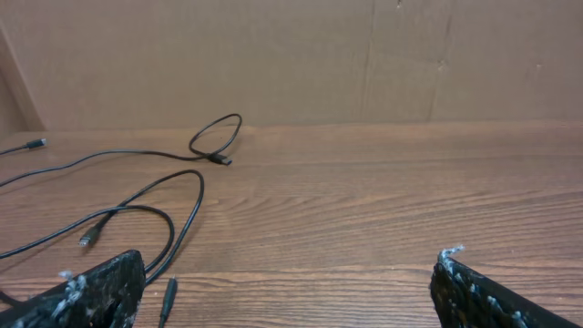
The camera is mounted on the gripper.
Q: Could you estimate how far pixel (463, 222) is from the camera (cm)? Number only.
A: 35.3
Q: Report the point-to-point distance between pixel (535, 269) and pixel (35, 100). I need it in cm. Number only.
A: 85.3
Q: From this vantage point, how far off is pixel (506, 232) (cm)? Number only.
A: 33.6
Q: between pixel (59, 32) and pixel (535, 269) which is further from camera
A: pixel (59, 32)
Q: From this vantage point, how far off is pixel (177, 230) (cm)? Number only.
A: 35.1
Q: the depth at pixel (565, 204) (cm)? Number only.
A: 37.7
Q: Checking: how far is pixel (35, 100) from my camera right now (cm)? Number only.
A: 59.4
